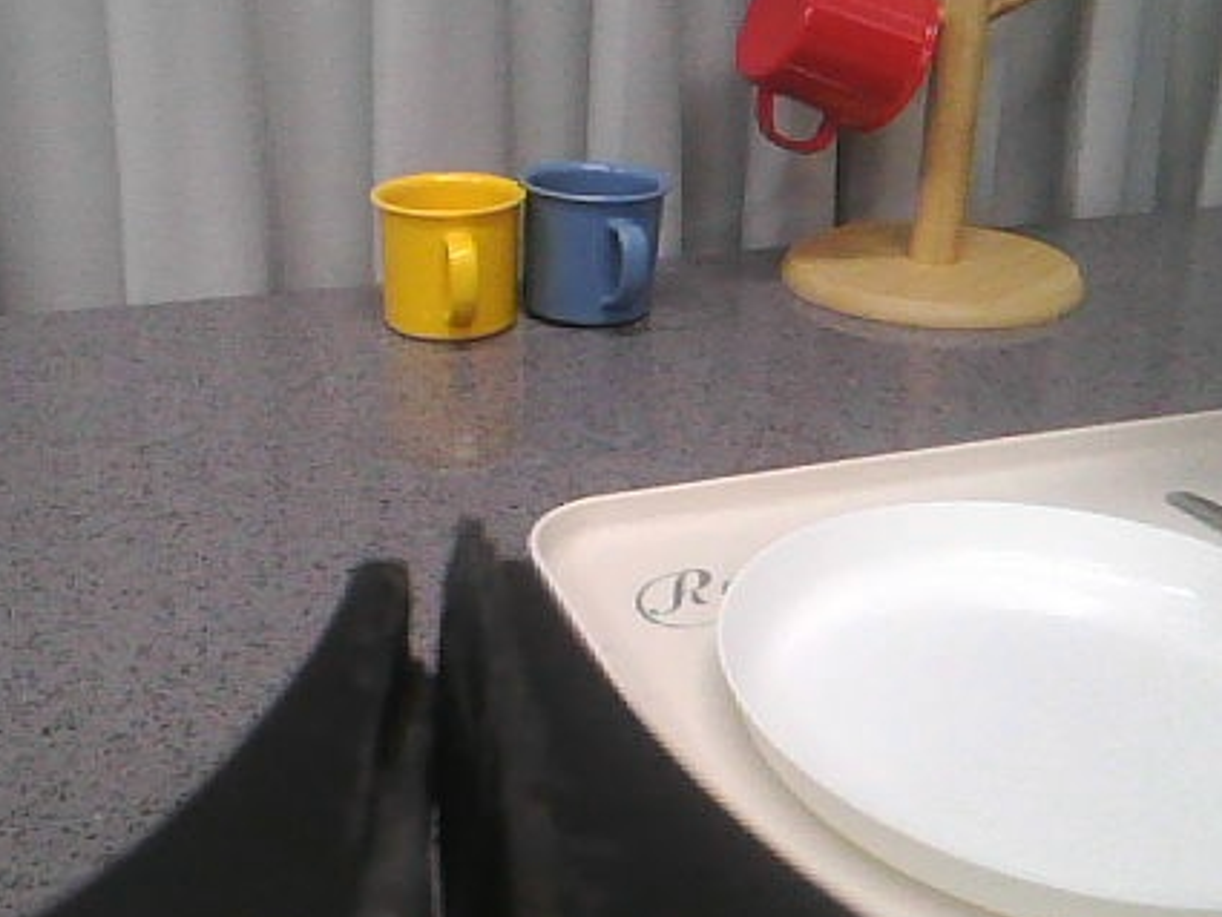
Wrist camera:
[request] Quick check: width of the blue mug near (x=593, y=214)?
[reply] 7 cm
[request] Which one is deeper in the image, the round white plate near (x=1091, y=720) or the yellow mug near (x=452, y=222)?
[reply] the yellow mug
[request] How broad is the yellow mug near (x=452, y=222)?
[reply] 7 cm
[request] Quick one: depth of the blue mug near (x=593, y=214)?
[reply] 69 cm
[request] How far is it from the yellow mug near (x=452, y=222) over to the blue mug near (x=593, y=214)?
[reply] 7 cm
